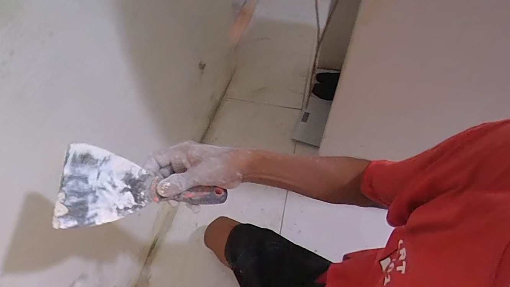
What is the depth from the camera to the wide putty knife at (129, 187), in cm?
34.2
